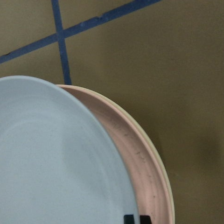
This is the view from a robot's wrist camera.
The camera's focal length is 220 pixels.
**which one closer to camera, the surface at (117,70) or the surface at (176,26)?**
surface at (176,26)

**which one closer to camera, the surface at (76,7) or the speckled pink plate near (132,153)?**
speckled pink plate near (132,153)

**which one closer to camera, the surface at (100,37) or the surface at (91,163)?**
surface at (91,163)

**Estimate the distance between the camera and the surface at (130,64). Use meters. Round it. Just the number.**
0.21

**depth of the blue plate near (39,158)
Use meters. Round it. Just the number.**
0.20

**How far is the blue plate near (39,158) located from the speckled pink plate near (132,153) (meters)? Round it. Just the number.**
0.09

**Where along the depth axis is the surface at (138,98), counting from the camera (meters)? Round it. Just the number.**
0.21

